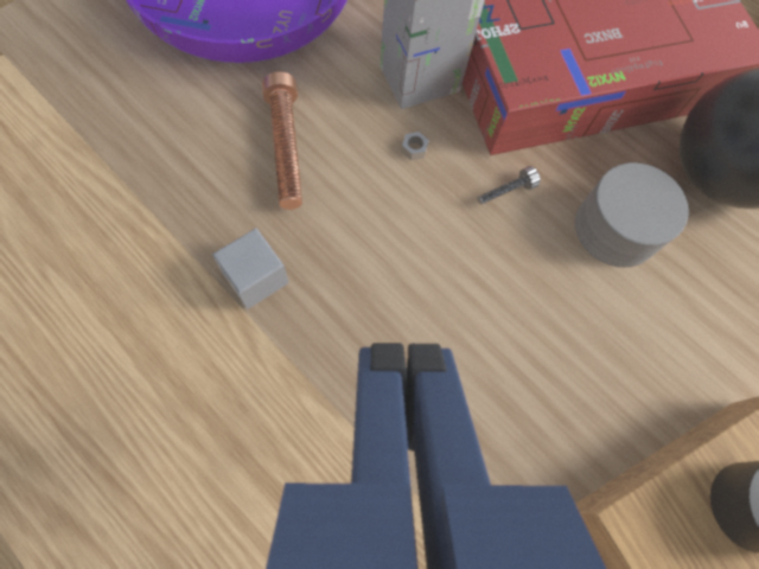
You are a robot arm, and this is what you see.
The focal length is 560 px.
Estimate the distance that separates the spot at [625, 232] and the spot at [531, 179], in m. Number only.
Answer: 0.055
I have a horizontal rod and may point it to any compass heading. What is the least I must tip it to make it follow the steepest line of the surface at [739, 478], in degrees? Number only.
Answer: 90
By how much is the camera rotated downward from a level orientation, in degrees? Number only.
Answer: 69
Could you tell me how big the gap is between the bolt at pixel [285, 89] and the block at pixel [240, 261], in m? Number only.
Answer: 0.021
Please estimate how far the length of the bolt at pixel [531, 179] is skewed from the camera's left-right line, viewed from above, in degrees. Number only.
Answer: 28
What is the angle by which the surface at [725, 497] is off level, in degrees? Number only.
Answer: 90
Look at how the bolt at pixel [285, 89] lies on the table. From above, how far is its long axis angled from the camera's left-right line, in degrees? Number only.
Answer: 82
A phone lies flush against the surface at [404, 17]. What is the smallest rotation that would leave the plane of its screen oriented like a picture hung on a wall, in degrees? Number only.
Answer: 0
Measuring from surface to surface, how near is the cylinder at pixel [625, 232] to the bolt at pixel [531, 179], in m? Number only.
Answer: 0.024
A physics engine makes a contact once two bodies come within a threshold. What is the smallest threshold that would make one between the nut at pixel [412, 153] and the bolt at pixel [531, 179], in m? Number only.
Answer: 0.038
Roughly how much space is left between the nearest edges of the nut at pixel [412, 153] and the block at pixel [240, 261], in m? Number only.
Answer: 0.092
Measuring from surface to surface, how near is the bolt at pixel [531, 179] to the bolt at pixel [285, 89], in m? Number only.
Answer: 0.090
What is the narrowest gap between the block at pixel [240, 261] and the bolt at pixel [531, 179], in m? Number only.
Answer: 0.107
